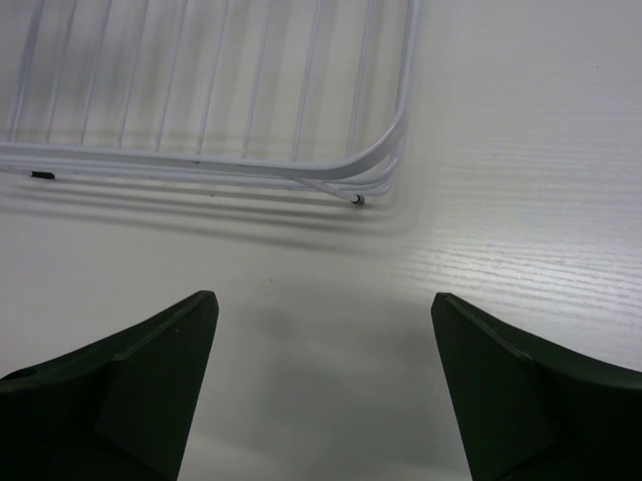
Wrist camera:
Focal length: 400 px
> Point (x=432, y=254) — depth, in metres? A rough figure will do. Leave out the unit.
0.20
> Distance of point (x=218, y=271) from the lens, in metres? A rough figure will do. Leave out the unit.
0.24
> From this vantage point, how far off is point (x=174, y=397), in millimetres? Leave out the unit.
109
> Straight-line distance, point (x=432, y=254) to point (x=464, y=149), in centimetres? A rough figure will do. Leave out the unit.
6
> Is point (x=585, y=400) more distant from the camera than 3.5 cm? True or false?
true
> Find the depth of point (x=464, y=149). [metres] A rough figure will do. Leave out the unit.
0.21
